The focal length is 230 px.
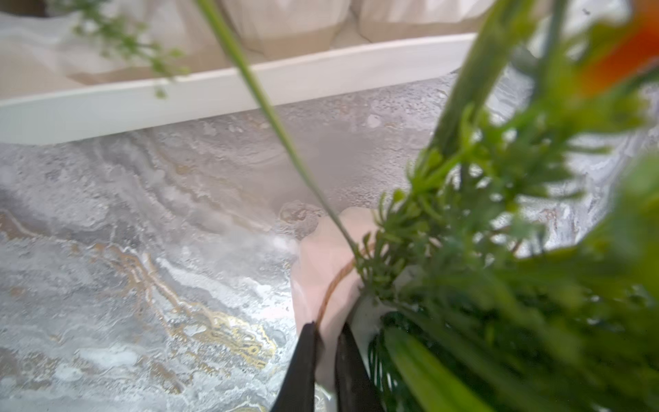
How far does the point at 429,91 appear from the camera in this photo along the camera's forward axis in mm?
189

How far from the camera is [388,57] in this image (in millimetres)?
112

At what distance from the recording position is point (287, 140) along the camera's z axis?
0.581 feet

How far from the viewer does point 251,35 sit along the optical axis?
0.466 ft

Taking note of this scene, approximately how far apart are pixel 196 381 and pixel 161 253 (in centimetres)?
10.0

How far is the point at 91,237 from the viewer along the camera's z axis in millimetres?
164

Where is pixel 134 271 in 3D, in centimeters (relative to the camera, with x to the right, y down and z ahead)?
(-14.2, 4.8, 17.0)

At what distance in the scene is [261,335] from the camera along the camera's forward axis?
18.7 centimetres

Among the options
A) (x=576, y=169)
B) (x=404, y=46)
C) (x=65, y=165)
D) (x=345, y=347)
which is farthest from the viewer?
(x=576, y=169)

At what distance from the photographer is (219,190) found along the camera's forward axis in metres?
0.173

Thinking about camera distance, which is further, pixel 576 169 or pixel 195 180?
pixel 576 169

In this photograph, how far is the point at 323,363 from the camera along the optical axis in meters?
0.086

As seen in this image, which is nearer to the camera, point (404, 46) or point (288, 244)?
point (404, 46)

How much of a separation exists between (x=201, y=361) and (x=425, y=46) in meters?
0.247

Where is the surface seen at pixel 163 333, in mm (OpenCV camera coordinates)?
(-125, 94, 176)

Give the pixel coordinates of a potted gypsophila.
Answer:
[330, 272]

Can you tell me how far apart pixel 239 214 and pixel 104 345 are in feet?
0.441

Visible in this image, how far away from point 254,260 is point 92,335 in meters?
0.126
